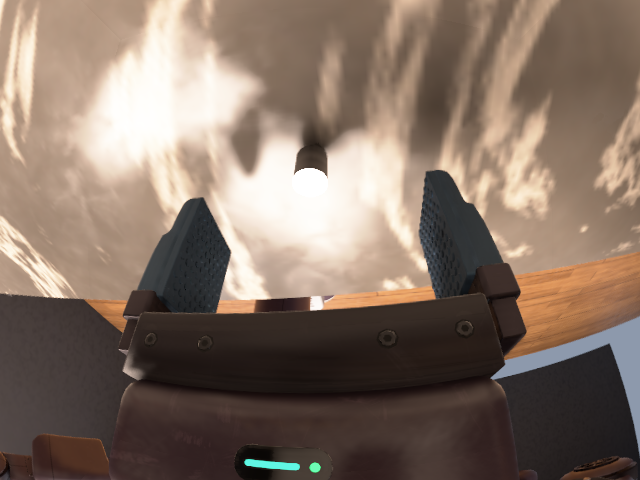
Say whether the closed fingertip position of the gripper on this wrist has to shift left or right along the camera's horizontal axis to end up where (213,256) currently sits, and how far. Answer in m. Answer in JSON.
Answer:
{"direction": "left", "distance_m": 0.046}

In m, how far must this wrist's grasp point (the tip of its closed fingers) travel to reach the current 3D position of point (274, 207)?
0.049

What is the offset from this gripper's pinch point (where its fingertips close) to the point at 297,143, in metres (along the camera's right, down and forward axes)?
(-0.009, -0.037, 0.011)

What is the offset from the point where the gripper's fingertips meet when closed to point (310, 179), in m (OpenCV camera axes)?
(-0.002, -0.016, 0.001)

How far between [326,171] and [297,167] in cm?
1.4

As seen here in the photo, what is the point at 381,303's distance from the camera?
2139mm

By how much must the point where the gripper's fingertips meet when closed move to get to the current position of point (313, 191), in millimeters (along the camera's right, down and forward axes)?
(-1, -12, 5)

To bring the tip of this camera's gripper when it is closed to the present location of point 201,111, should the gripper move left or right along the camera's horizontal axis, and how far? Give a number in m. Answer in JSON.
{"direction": "left", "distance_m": 0.056}

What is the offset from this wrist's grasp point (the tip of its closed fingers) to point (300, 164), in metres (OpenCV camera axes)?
(-0.007, -0.024, 0.001)

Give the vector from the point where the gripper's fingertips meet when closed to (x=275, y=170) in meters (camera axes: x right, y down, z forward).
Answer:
(-0.022, -0.026, 0.023)

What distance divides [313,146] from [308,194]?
0.083ft

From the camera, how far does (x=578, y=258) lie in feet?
0.674

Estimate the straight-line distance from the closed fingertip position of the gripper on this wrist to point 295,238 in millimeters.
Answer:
63

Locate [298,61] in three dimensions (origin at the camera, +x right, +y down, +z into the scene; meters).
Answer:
(-0.009, -0.077, 0.111)

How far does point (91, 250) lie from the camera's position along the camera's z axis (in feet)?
0.678

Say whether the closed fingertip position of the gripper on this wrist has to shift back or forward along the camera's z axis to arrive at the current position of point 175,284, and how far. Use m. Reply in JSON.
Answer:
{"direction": "back", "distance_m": 0.036}

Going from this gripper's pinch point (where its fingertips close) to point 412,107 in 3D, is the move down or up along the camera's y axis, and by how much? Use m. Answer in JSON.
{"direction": "up", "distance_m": 0.051}

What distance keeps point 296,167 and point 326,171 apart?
0.55 inches

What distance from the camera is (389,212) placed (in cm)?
17.4

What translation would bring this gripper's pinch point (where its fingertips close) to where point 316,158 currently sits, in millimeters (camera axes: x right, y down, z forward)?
(0, -27, 3)
